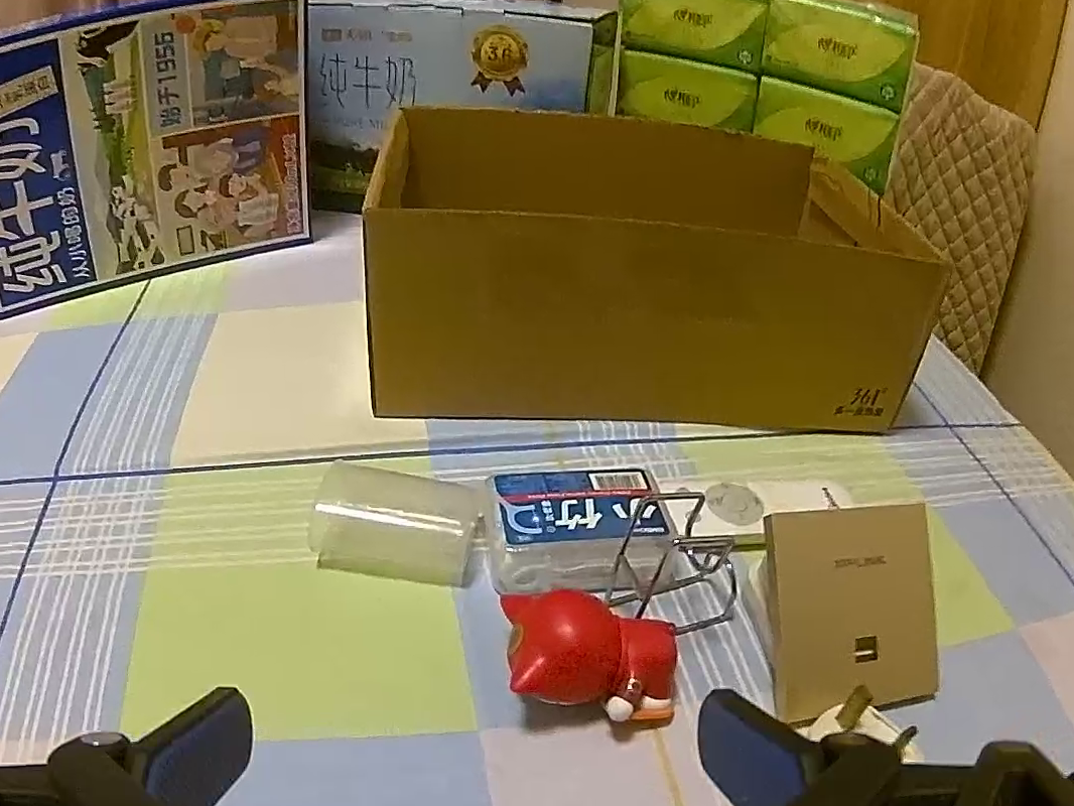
Measured in real life, the longer item of the cardboard box at pixel (554,264) and the red figurine at pixel (571,651) is the cardboard box.
Sliding the blue label at pixel (543,506) over to the red figurine at pixel (571,651) would move it in the image in this vertical direction: down.
Looking at the image, the red figurine at pixel (571,651) is positioned relative to the cardboard box at pixel (554,264) in this vertical direction: down.
